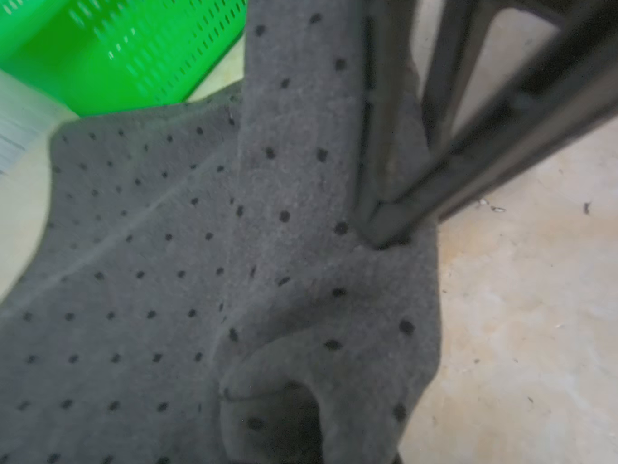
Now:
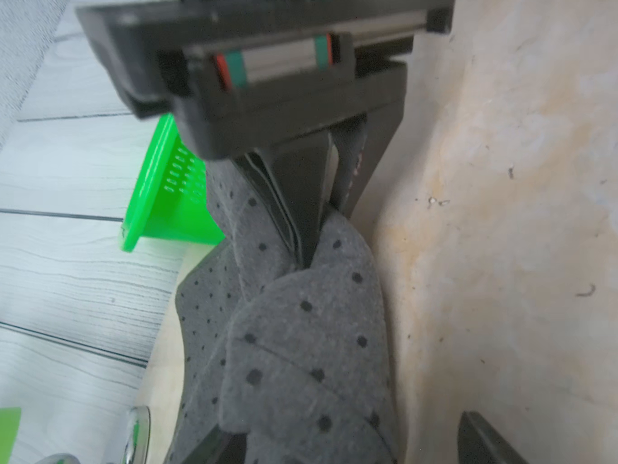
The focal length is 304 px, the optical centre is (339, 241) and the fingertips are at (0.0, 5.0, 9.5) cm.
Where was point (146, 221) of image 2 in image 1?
[17, 48]
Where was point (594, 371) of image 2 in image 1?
out of view
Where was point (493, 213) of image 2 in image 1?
[560, 242]
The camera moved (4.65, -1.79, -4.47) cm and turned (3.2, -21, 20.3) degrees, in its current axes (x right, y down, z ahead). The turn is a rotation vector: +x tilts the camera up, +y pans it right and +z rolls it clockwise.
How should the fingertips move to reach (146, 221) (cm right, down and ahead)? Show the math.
Match in image 1: (17, 48)
Lens distortion: small, but non-square pixels can throw off triangulation
Estimated depth ≈ 28.1 cm
Right of the camera ≈ -17.9 cm
Down from the camera ≈ -1.7 cm
From the fingertips = (right, down, depth) - fingertips = (-17.9, -1.7, 28.1) - (0.0, 5.0, 9.5) = (-17.9, -6.7, 18.6) cm
If I closed now, would that point be between the fingertips? no
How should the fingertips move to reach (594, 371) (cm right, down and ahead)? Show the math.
Match in image 1: out of view, so can't triangulate
Estimated depth ≈ 8.3 cm
Right of the camera ≈ 6.9 cm
Down from the camera ≈ 3.3 cm
From the fingertips = (right, down, depth) - fingertips = (6.9, 3.3, 8.3) - (0.0, 5.0, 9.5) = (6.9, -1.7, -1.2) cm
If I closed now, would that point be between the fingertips? no
